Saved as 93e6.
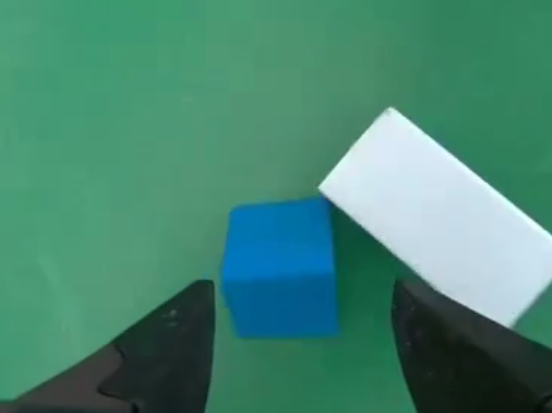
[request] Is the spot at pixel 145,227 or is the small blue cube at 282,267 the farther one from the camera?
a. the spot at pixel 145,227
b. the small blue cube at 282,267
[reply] a
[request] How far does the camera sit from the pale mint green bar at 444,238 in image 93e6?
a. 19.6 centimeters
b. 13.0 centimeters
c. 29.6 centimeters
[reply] b
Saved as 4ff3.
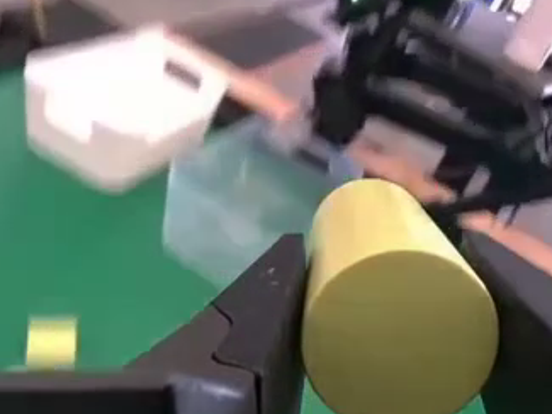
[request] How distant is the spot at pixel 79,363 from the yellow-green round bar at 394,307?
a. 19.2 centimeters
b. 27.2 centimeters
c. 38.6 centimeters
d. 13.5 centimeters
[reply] c
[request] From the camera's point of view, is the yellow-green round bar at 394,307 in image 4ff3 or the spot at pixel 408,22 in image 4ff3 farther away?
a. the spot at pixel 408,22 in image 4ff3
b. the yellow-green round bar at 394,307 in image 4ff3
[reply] a
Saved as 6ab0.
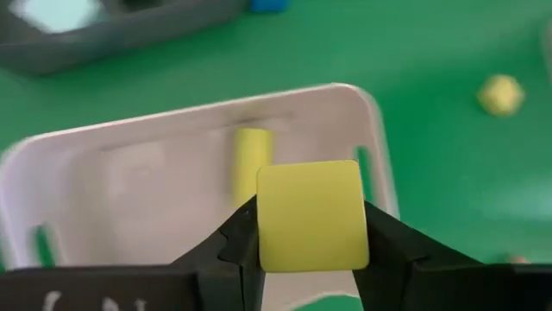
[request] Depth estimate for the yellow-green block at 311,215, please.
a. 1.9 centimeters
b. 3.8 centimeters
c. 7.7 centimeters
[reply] c
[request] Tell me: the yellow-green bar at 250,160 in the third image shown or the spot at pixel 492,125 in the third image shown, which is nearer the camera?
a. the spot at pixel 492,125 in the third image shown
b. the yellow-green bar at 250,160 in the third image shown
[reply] b
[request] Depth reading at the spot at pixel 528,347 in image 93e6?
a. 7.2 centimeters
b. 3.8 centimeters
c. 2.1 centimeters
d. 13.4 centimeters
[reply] a
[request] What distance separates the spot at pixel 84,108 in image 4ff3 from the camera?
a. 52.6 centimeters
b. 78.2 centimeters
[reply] a
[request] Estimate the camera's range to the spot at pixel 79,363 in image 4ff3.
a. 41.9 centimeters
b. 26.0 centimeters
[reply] a
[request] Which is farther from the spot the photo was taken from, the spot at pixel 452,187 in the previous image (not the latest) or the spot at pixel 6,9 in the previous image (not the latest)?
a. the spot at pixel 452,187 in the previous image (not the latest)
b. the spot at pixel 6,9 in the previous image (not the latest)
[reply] b
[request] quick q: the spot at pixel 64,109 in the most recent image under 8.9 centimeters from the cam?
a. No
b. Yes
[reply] a
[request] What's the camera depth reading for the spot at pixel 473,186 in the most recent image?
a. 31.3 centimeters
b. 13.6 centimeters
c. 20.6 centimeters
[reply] a
